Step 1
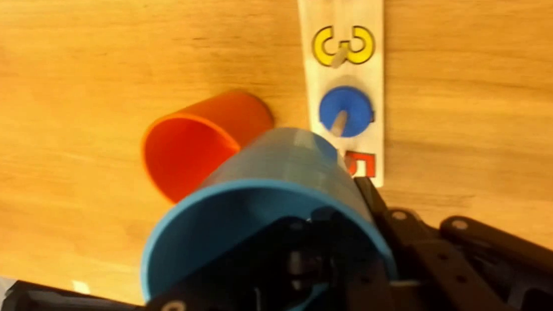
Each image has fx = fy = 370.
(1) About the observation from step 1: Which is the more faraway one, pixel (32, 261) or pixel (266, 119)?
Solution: Pixel (32, 261).
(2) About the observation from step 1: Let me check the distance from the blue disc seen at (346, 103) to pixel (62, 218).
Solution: About 378 mm.
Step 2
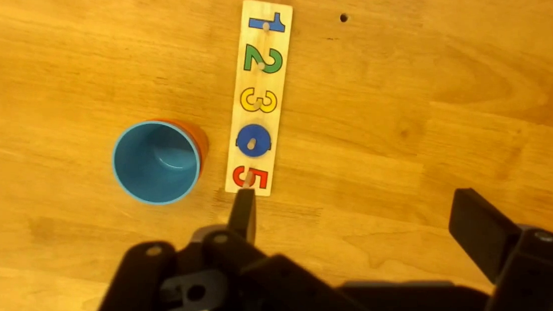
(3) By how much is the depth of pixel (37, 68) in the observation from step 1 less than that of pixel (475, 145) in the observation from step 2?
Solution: 83 mm.
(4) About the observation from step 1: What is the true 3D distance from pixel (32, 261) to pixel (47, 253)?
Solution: About 42 mm.
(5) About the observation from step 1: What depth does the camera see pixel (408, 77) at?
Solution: About 252 mm.
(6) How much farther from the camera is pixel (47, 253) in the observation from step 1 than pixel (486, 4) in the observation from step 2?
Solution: 87 mm.
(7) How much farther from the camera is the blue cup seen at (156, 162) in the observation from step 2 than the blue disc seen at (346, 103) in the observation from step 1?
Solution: 183 mm.
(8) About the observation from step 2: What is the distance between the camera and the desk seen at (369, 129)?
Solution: About 431 mm.
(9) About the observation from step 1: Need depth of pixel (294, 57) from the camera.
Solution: About 270 mm.
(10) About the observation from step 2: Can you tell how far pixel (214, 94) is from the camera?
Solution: About 426 mm.
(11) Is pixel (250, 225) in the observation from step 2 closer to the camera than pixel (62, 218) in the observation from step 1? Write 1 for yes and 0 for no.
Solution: 1
